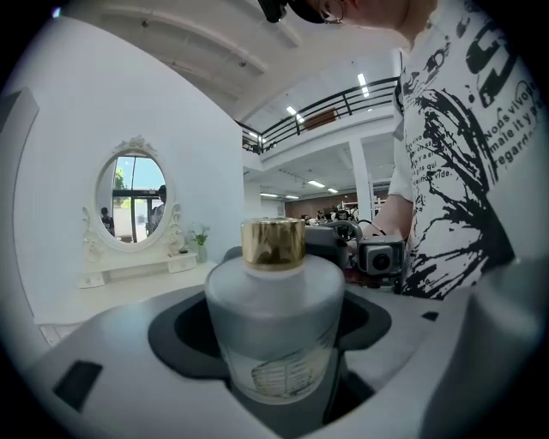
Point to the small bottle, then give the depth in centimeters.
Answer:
(275, 326), 5.9 centimeters

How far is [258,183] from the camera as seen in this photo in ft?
14.415

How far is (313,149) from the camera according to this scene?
8.247ft

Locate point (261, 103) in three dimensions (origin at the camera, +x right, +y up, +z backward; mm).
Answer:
(-363, 3240, -2871)

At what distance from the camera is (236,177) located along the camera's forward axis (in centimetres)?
118.2

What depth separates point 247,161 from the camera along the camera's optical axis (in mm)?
3237

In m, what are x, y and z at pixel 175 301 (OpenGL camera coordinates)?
(-0.067, -0.055, -0.067)

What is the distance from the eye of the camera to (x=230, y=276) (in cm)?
8.5

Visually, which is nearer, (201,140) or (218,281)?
(218,281)

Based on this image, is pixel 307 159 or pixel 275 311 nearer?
pixel 275 311

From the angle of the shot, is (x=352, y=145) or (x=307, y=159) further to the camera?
(x=307, y=159)

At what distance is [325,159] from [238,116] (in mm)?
2913

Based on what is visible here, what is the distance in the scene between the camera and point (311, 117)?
256.6 centimetres

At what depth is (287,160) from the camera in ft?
9.946

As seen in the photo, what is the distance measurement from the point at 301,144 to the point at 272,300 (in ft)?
10.501

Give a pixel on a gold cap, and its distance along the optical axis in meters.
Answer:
(273,242), 0.078 meters

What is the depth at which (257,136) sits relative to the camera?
3.502 meters

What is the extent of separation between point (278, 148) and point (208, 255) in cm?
306.2

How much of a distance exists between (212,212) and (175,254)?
1.367ft
